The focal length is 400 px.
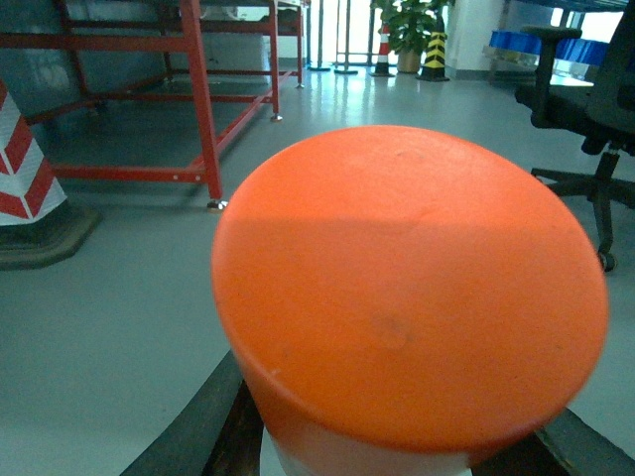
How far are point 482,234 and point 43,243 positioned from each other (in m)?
1.406

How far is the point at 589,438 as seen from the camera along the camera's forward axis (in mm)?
68

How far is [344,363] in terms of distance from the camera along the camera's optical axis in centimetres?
5.8

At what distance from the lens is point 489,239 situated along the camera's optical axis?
0.224ft

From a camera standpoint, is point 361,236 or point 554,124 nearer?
point 361,236

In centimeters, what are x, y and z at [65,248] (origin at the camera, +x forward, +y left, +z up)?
(118.0, 77.0, -0.3)

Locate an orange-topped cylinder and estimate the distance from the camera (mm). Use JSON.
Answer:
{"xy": [407, 288], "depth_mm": 64}

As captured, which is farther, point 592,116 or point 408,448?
point 592,116

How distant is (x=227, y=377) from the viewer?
0.249 feet

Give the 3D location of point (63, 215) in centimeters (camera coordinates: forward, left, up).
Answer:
(127.5, 83.9, 10.2)

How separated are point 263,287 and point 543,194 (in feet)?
0.173

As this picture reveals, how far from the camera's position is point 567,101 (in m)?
1.178

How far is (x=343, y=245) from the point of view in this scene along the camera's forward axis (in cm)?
6.9

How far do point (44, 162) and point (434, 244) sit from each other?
1463mm

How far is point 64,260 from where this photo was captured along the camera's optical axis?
3.816ft

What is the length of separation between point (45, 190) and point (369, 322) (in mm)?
1440

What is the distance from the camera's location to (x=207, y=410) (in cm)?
7.0

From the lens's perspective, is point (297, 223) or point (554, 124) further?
point (554, 124)
